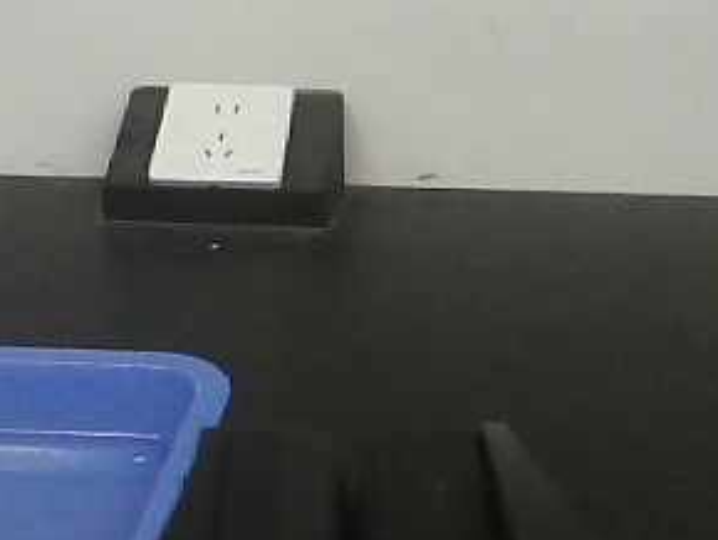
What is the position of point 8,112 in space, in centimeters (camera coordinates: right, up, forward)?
(-24.8, 11.2, 86.2)

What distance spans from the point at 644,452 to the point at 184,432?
0.615 ft

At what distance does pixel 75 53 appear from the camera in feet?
2.760

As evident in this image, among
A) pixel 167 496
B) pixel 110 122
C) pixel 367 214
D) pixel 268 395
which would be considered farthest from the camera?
pixel 110 122

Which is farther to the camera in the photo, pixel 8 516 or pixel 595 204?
pixel 595 204

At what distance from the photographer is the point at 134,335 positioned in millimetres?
619

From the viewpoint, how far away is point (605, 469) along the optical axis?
497 mm

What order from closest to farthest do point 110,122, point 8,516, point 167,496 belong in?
point 167,496, point 8,516, point 110,122

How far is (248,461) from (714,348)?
52.4 centimetres

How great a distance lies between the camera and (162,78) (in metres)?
0.840

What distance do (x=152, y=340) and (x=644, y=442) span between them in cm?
24.4

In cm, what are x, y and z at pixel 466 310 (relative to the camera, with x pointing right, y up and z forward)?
(5.6, -2.1, 64.2)

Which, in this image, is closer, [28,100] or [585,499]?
[585,499]

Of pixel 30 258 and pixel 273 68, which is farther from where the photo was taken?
pixel 273 68

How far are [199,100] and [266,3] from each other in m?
0.079

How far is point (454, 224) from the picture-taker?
30.14 inches

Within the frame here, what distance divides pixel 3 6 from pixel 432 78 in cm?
29.9

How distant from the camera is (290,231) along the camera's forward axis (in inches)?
29.98

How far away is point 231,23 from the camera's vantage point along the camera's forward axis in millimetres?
822

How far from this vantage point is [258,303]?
655mm

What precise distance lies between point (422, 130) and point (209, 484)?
0.740 meters

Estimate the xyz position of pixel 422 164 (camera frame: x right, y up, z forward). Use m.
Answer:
(0.043, 0.073, 0.842)

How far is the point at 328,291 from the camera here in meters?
0.668
